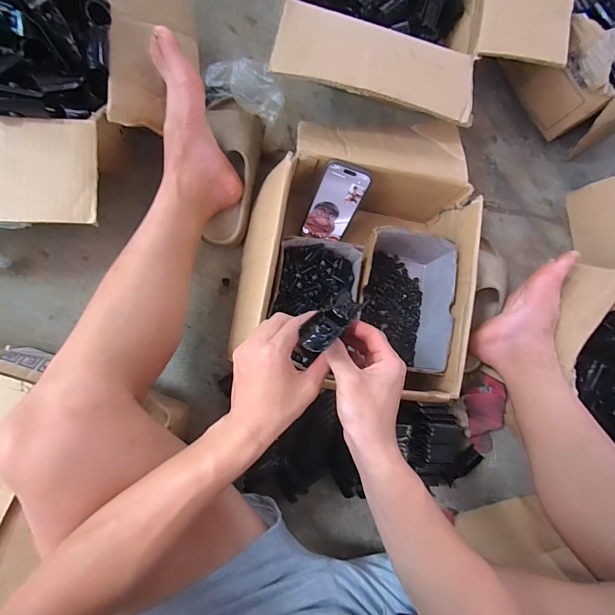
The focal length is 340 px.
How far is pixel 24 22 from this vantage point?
41.7 centimetres

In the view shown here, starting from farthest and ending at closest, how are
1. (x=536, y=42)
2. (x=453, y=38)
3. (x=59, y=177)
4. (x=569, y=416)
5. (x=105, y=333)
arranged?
1. (x=453, y=38)
2. (x=536, y=42)
3. (x=569, y=416)
4. (x=59, y=177)
5. (x=105, y=333)

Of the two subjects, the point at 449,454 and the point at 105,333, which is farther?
the point at 449,454

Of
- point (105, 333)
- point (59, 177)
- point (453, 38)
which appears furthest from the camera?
point (453, 38)

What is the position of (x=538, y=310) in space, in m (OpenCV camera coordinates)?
(0.365, 0.006, 0.546)

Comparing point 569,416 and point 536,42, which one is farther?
point 536,42

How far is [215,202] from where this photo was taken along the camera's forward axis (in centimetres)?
51.4

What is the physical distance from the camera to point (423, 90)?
1.657 ft

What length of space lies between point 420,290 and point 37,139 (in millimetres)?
606

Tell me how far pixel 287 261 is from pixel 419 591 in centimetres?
40.6

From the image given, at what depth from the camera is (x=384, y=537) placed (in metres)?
0.343

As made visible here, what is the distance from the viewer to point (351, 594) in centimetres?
41.9

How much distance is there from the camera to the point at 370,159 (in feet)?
1.668

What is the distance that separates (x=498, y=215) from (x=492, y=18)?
1.048 ft

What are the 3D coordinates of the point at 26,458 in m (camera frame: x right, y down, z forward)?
(-0.249, 0.134, 0.291)

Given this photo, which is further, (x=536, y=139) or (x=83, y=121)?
(x=536, y=139)

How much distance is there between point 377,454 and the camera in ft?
1.039

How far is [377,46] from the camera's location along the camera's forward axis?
1.616 ft

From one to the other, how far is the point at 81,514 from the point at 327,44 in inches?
24.79

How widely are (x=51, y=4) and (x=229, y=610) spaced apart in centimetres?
73.5

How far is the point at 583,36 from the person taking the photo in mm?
583

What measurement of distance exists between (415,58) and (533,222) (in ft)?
1.314

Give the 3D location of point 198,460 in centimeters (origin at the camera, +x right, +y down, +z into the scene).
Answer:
(-10.3, 14.5, 31.4)
